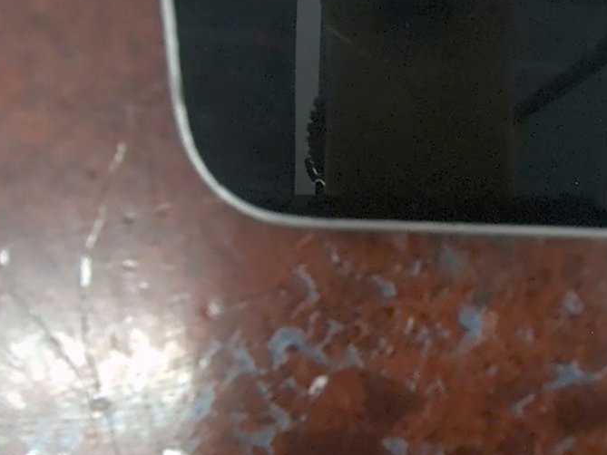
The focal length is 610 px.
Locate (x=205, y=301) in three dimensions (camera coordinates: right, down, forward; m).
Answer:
(-0.012, 0.009, 0.082)

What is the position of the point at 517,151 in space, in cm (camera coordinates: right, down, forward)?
(2.3, -0.7, 6.2)

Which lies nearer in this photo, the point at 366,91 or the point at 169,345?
the point at 366,91

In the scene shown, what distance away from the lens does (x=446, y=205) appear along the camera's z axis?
2.57 inches

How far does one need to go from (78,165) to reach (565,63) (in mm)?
56

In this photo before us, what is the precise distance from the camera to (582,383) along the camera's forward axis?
7.7cm

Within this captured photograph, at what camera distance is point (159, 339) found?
0.085 metres

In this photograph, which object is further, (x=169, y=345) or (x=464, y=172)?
(x=169, y=345)

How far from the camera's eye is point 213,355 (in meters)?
0.084

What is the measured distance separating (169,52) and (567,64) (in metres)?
0.040

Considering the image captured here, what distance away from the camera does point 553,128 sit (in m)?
0.061

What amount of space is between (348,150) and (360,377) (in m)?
0.031

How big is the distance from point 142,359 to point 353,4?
5.1 centimetres

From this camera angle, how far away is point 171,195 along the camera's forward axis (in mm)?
78

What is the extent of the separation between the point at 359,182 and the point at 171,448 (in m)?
0.048

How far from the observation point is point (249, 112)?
0.218 ft

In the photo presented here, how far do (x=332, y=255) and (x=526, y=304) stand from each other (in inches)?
1.00

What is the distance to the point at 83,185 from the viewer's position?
0.079m

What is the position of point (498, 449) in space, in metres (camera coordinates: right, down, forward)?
(0.028, 0.029, 0.082)

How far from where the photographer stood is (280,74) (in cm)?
6.5

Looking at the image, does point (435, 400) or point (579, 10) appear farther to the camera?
point (435, 400)
